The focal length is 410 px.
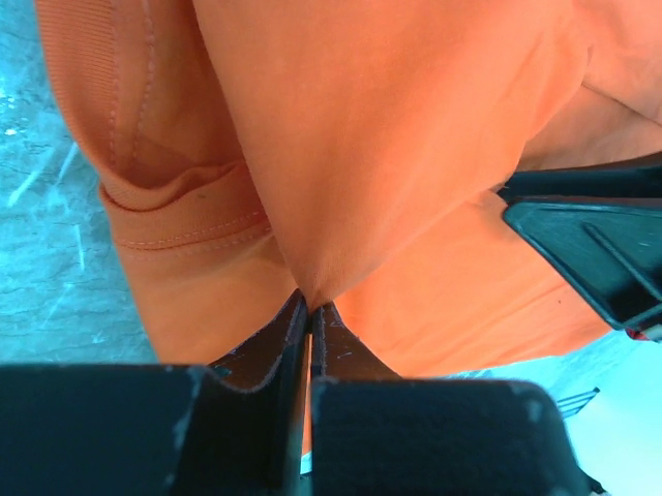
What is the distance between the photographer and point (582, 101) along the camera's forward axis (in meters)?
0.226

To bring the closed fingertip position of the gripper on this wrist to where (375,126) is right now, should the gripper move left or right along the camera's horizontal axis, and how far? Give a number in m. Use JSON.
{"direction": "right", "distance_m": 0.021}

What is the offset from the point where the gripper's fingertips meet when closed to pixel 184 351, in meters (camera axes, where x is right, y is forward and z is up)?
(-0.063, 0.043, -0.031)

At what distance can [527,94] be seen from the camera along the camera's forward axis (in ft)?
0.571

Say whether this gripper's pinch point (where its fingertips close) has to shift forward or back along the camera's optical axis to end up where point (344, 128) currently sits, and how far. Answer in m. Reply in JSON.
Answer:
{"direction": "back", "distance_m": 0.019}

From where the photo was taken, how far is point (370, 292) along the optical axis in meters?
0.232

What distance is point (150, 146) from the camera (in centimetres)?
13.1

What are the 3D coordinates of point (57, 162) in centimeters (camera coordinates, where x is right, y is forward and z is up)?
(-8.7, 12.7, 2.8)

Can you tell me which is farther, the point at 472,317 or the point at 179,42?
the point at 472,317

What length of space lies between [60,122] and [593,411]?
0.975m

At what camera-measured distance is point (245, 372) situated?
7.5 centimetres

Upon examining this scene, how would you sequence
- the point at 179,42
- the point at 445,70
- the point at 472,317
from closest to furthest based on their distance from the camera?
the point at 179,42 → the point at 445,70 → the point at 472,317

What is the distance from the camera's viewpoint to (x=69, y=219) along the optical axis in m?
0.140

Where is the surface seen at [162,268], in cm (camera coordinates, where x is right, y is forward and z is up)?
(-6.2, 14.9, -0.6)

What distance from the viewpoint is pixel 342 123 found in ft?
0.426

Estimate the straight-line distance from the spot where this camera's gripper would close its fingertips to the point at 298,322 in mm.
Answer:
40

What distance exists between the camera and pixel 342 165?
13.4cm

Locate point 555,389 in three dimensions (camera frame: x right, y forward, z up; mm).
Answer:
(352, 624, -216)

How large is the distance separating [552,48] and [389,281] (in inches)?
5.51

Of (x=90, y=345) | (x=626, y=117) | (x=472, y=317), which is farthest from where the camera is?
(x=472, y=317)

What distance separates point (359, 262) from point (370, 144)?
0.133ft

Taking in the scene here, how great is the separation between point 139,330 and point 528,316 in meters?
0.344

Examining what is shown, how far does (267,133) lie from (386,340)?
7.87 inches

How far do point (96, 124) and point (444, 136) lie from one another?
11.7 centimetres

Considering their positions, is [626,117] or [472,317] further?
[472,317]

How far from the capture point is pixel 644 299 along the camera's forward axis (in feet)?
0.610

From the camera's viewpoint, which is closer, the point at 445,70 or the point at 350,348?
the point at 350,348
